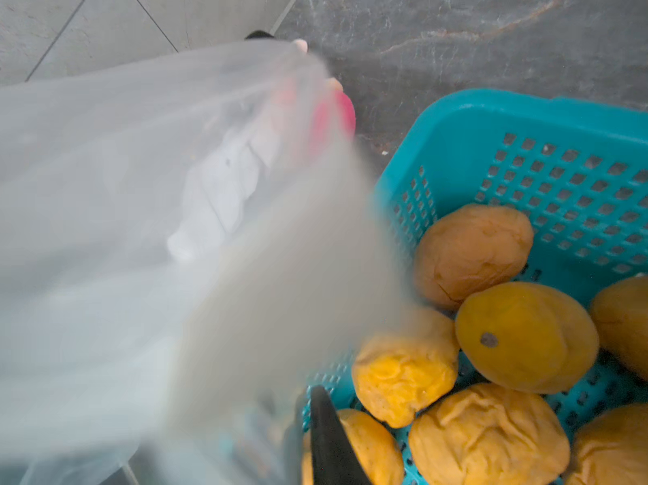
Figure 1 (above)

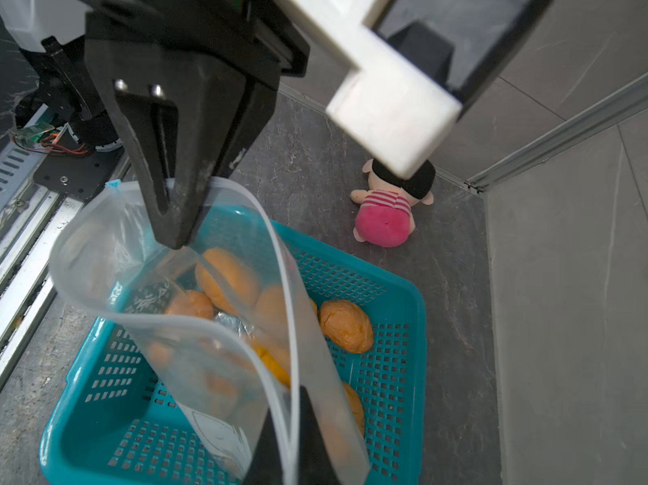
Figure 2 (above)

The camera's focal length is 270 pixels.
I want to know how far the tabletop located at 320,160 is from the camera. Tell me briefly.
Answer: 51.9 centimeters.
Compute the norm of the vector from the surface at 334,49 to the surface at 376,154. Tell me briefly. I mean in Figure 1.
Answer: My estimate is 17.8 centimeters.
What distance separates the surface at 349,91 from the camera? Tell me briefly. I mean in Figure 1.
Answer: Maybe 35.4 centimeters.
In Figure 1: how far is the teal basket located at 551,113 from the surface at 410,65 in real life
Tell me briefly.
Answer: My estimate is 21.6 centimeters.
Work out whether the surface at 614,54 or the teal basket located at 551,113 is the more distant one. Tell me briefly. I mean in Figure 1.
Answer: That's the surface at 614,54.
